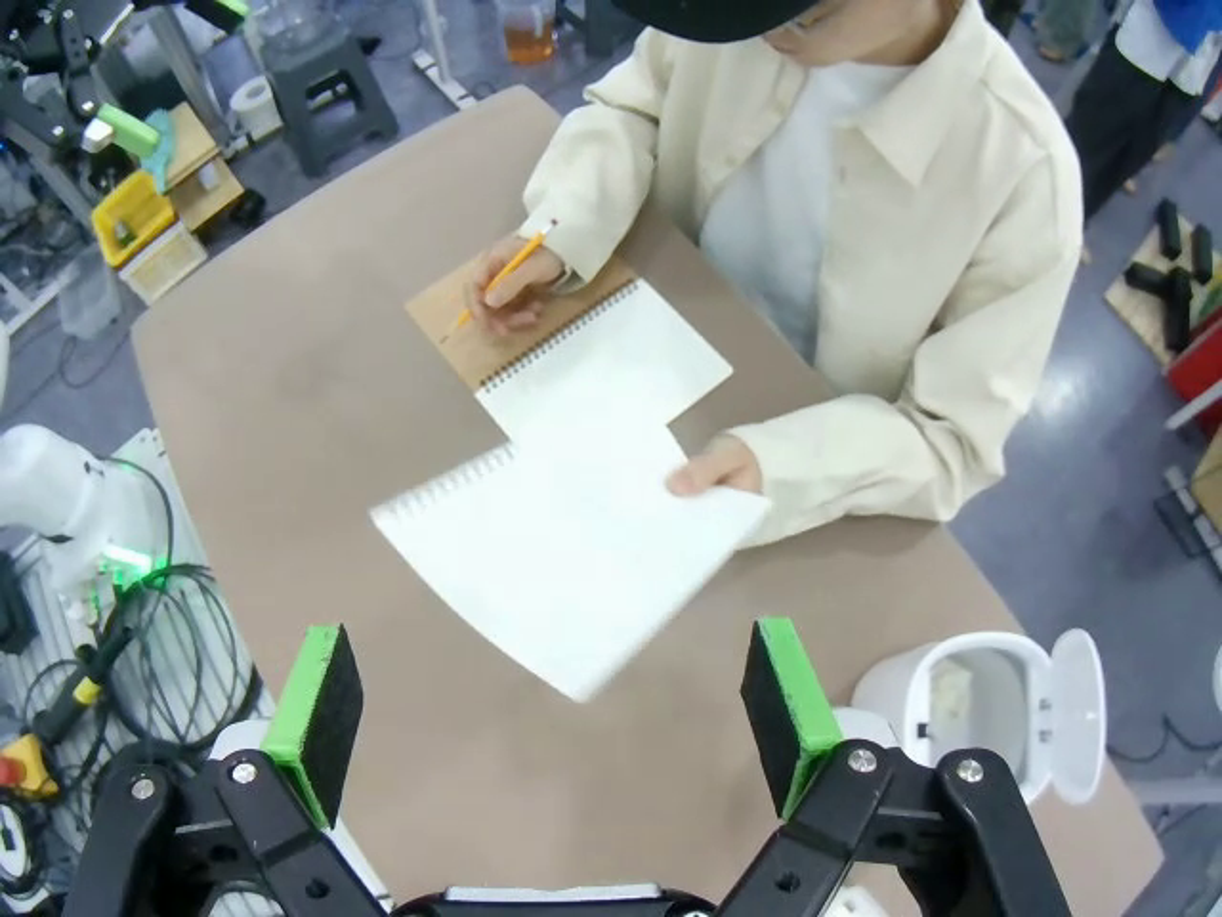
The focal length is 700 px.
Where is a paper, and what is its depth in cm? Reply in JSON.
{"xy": [634, 362], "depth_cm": 66.1}
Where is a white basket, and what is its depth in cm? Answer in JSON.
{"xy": [176, 253], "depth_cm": 167.0}
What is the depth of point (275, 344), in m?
0.682
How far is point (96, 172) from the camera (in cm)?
173.4
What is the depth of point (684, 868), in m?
0.504
